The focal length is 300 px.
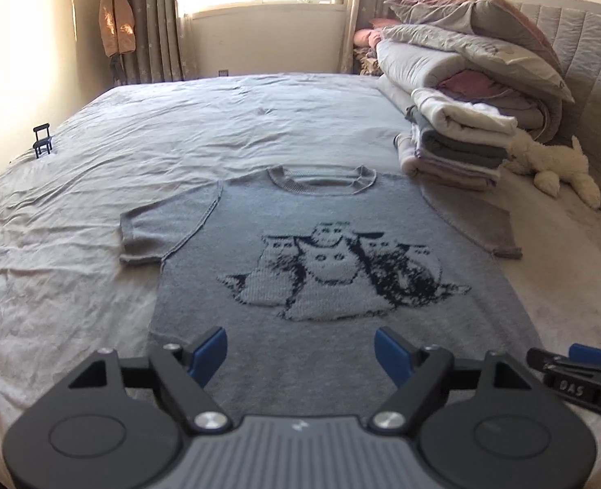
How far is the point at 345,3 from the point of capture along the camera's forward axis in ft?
5.908

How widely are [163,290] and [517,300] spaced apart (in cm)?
44.1

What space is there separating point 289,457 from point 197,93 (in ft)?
4.417

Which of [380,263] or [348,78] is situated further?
[348,78]

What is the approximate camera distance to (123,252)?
384 mm

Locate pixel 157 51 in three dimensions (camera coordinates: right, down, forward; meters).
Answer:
(-1.146, -1.574, 1.903)

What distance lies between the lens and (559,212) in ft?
1.569

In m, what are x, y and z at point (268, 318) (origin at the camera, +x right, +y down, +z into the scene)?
(-0.033, 0.076, 0.305)

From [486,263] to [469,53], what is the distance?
1.884 ft

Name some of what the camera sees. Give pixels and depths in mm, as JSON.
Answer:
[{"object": "grey knitted cat-print sweater", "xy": [336, 311], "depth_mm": 310}, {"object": "grey-sheeted bed", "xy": [230, 123], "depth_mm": 771}]

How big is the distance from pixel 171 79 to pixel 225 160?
2.106m

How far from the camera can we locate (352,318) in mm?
305

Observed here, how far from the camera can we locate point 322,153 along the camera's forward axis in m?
0.613

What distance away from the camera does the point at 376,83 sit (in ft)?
3.714

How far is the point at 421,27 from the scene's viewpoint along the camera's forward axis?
0.765m

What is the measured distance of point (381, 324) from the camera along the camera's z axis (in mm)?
297

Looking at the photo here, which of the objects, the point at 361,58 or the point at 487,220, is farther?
the point at 361,58
